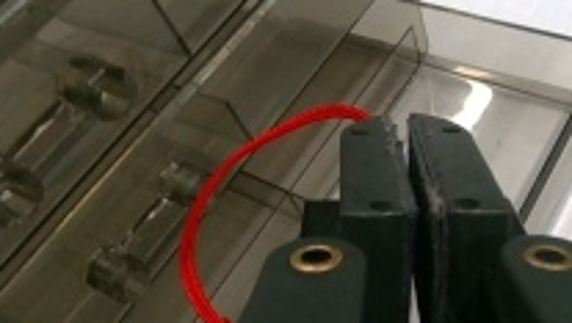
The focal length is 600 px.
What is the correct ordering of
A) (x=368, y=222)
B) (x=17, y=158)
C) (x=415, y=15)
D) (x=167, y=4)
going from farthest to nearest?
(x=415, y=15) → (x=167, y=4) → (x=17, y=158) → (x=368, y=222)

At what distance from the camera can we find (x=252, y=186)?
168 mm

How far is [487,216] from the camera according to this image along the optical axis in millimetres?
80

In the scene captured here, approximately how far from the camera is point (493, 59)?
195mm

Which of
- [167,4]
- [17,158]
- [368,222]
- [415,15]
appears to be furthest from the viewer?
[415,15]

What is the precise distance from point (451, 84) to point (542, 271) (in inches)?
5.68

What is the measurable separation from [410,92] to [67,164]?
12.7cm

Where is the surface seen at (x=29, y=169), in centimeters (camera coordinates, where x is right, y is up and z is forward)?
(-4.4, -0.2, 11.1)

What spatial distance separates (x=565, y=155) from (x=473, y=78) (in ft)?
0.21

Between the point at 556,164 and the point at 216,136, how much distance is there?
84 millimetres

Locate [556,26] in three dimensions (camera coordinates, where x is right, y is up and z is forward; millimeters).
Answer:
(96, 48, 205)

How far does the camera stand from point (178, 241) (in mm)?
146

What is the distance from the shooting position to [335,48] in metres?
0.18

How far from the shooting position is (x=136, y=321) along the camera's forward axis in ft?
0.49

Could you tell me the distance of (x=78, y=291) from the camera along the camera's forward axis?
0.442ft

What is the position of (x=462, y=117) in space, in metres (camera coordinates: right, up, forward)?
(0.059, 0.015, 0.195)

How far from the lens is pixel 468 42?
195mm

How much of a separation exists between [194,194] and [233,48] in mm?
37

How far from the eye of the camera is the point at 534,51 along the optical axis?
17.6cm

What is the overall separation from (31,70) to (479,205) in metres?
0.08

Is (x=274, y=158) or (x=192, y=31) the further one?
(x=274, y=158)

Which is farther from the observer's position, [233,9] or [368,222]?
[233,9]

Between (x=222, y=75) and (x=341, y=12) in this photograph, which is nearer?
(x=222, y=75)
